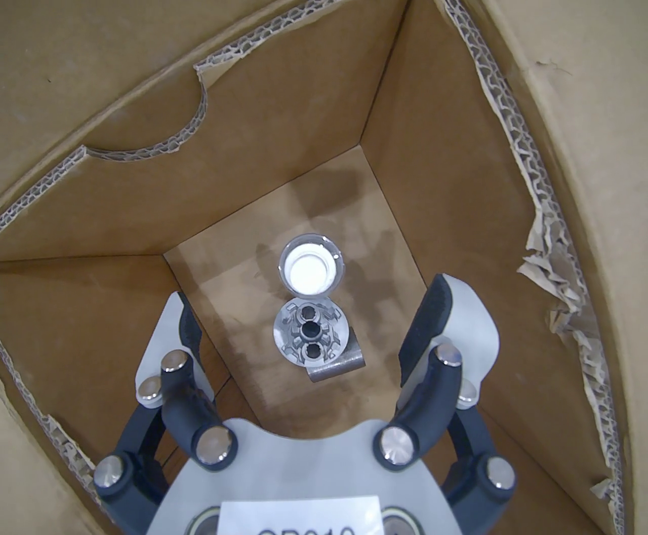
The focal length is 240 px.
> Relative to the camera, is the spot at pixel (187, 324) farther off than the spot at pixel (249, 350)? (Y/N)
N
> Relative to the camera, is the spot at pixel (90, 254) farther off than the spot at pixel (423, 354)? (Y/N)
Y
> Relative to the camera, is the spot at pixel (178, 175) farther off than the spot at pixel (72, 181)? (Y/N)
Y
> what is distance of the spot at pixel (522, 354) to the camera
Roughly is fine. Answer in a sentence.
Measured from the camera, the spot at pixel (522, 354) is 13 centimeters away.
